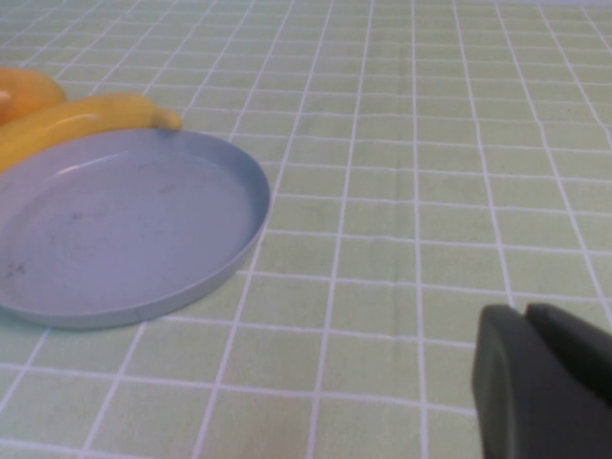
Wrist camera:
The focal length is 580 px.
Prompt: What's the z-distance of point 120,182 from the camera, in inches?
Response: Approximately 16.4 inches.

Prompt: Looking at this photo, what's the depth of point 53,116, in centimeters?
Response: About 42.7 centimeters.

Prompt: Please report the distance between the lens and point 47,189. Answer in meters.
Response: About 0.405 meters.

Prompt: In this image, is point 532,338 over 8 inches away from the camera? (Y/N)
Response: N

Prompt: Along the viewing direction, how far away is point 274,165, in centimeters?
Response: Roughly 45.2 centimeters from the viewpoint.

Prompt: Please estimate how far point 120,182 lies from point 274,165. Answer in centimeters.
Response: roughly 11.5 centimeters

